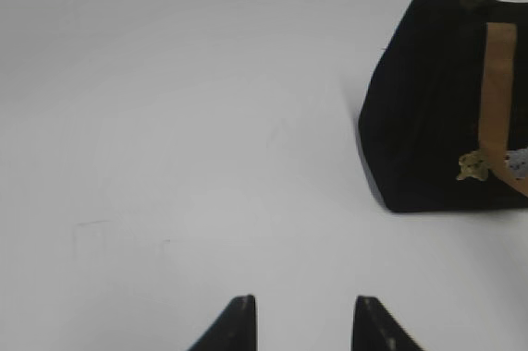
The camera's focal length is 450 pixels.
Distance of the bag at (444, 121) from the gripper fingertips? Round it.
about 24cm
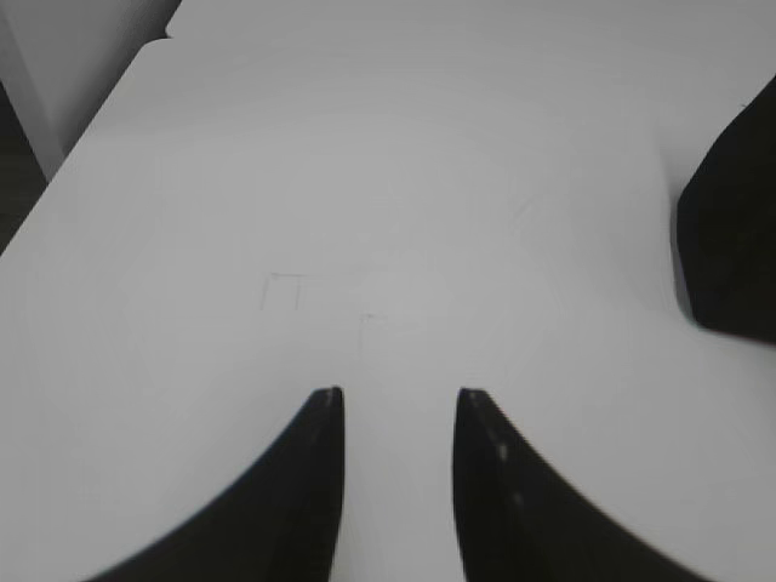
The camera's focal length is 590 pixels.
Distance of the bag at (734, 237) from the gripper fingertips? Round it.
about 27cm
